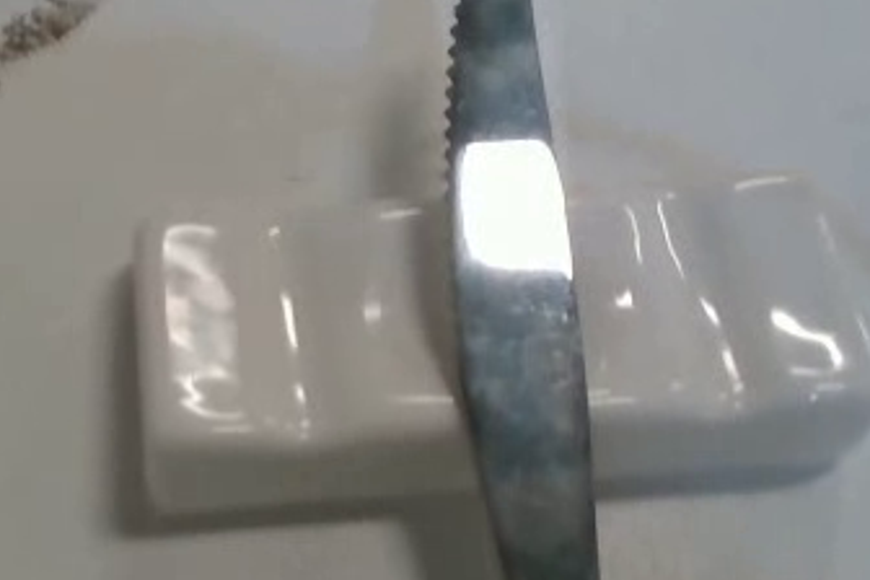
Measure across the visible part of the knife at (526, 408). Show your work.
Actual span ≈ 1.6 cm
Endpoints: (468, 414), (586, 402)
Span in pixels = √((586 − 468)² + (414 − 402)²) = 119 px
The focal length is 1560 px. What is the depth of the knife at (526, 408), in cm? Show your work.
Distance from the camera = focal length × actual span / span in pixels = 1560 × 1.6 / 119 = 21.0 cm
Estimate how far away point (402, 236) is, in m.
0.230
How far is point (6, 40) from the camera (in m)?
0.260
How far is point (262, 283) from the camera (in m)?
0.226
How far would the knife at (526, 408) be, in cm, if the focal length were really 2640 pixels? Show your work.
Distance from the camera = focal length × actual span / span in pixels = 2640 × 1.6 / 119 = 35.5 cm
